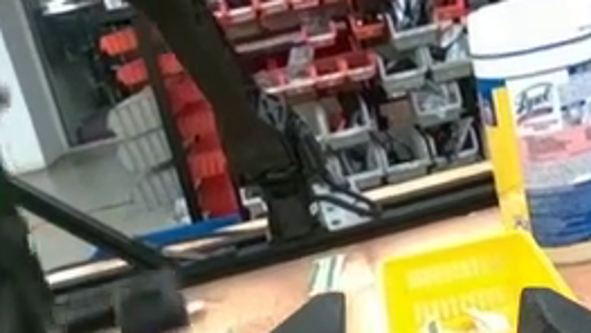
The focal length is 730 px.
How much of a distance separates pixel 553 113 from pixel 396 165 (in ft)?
6.03

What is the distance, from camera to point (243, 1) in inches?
91.08

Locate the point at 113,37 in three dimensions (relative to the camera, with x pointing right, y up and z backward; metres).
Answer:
(-0.643, 0.461, -2.701)

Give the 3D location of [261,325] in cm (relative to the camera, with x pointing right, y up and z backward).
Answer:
(-2.7, -13.4, -61.6)

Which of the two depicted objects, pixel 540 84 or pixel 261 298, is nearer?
pixel 540 84

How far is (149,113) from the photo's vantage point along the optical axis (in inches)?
108.33

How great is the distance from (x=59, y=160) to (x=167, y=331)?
13.613ft

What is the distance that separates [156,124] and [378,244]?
2.11 metres

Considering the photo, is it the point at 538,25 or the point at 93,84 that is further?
the point at 93,84

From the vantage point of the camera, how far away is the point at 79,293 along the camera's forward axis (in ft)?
2.55

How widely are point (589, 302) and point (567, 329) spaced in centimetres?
46.2

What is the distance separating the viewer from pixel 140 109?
2.76m

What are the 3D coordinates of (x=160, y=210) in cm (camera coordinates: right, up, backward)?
(-51.0, -17.1, -286.2)

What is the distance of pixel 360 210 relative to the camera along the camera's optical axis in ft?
2.56

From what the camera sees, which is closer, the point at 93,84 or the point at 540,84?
the point at 540,84

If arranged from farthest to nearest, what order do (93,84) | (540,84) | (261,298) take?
1. (93,84)
2. (261,298)
3. (540,84)

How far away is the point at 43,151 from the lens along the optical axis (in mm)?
4291

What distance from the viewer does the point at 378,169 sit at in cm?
235.8

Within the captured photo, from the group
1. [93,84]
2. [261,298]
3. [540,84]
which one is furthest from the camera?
[93,84]

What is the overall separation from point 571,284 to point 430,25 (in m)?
1.80

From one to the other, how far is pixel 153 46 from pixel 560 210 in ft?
7.40

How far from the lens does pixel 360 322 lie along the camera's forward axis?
57.1 centimetres

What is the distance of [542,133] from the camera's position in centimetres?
54.7
